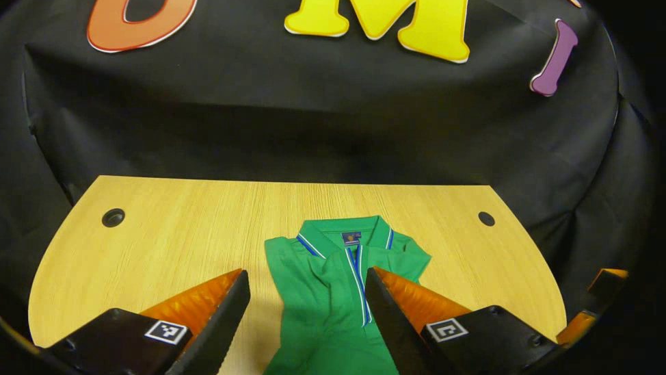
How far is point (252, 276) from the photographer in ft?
0.948

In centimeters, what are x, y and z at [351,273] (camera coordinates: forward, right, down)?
(28.2, 2.8, 13.5)

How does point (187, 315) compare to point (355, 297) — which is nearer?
point (187, 315)

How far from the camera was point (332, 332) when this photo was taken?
215mm

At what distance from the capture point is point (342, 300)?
249mm

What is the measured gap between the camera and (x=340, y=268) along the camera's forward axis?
288mm

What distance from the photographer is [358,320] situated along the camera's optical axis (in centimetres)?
22.9

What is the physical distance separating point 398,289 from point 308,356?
0.631 ft

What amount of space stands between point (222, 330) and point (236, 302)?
28mm

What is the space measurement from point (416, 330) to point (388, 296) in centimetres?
3.6

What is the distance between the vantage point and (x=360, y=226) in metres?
0.360

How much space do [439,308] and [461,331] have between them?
0.091 feet

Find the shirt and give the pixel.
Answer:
(334, 327)

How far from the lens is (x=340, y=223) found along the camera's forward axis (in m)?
0.357

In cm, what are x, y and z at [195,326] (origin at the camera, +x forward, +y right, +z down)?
(5.9, -5.5, 6.5)

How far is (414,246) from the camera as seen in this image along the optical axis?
1.157 ft

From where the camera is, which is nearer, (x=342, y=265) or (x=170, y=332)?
(x=170, y=332)
